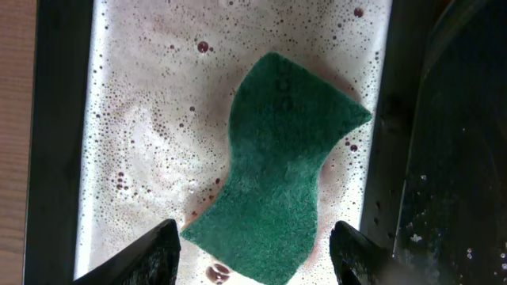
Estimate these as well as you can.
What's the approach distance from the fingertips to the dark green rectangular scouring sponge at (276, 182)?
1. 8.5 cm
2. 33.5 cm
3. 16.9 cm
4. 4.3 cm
4
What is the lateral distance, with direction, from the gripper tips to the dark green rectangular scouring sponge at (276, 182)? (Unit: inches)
right 0.5 in
